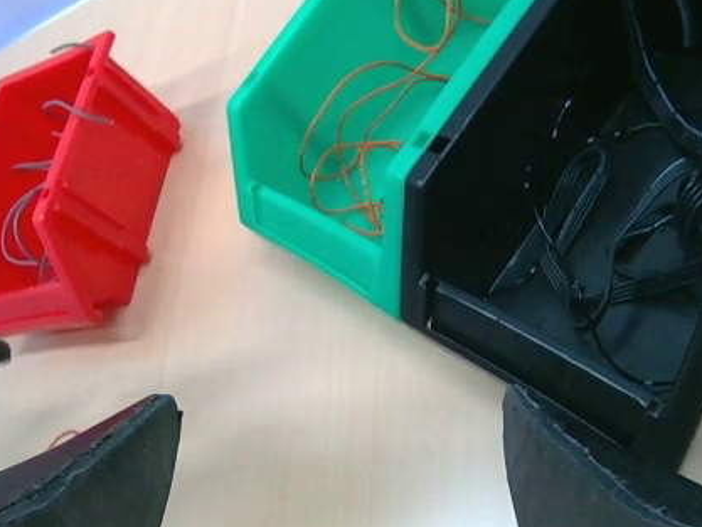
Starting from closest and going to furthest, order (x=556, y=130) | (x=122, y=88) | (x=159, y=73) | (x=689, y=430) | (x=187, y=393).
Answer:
1. (x=689, y=430)
2. (x=556, y=130)
3. (x=187, y=393)
4. (x=122, y=88)
5. (x=159, y=73)

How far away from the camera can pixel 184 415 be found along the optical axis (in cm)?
36.0

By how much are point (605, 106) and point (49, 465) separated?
0.274 meters

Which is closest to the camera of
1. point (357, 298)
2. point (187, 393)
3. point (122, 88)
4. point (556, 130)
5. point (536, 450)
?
point (536, 450)

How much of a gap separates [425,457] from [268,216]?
5.63 inches

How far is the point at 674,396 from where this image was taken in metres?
0.189

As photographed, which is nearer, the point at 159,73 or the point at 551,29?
the point at 551,29

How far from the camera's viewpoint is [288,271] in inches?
14.58

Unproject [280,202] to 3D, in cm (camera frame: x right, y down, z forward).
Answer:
(-3.5, -2.9, 33.2)

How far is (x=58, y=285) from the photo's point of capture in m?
0.391

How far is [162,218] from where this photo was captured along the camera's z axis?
0.452 m

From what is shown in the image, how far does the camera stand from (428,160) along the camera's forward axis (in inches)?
9.71

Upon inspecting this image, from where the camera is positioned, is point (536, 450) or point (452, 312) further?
point (452, 312)

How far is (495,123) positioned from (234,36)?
1.031 feet

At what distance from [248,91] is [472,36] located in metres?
0.133

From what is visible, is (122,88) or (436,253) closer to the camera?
(436,253)

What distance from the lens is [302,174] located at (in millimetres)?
360

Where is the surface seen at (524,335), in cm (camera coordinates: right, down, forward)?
(6.1, 2.6, 23.4)

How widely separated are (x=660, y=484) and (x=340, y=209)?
287 mm

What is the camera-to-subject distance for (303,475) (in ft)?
0.999

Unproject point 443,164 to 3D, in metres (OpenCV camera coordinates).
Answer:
(0.034, -0.036, 0.245)

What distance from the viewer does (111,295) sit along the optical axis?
16.23 inches

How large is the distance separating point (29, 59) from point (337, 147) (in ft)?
1.560
